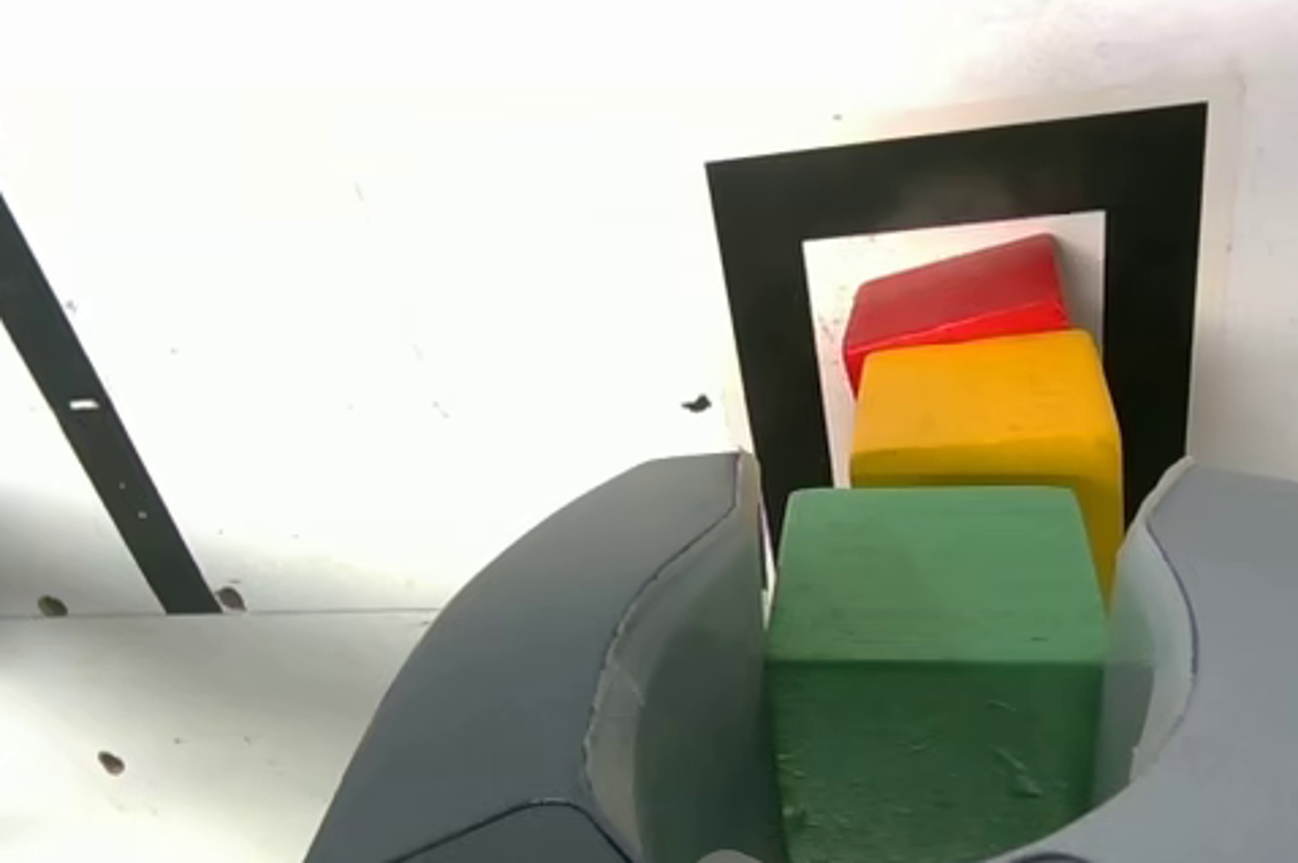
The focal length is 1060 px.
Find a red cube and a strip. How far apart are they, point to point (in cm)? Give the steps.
Red cube: at (951, 297), depth ~ 20.0 cm
Strip: at (47, 359), depth ~ 27.3 cm
Offset in the image plane ~ 22.1 cm
Depth offset = 27.3 - 20.0 = 7.3 cm
Total distance = sqrt(offset in the image plane**2 + depth offset**2) = sqrt(22.1**2 + 7.3**2) = 23.3 cm
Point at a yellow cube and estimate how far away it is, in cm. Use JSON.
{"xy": [987, 416], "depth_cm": 16.5}
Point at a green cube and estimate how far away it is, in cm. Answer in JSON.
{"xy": [935, 682], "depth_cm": 11.5}
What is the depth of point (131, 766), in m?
0.36
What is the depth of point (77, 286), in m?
0.26
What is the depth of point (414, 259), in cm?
24.0
